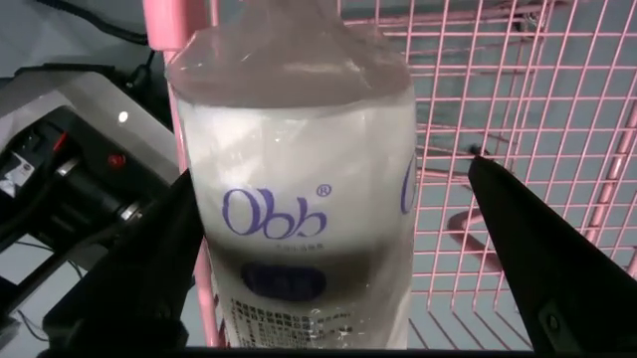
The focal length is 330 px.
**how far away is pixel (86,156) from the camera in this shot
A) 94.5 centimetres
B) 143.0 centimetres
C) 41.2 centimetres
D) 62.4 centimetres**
D)

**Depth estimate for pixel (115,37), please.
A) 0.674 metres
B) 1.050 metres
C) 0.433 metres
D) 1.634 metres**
A)

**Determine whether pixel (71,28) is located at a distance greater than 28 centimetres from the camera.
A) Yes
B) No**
A)

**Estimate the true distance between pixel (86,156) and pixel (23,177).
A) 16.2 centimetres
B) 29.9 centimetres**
A)

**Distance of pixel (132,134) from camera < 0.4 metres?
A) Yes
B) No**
B)

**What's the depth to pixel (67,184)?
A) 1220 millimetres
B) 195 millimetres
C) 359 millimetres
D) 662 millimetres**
D)

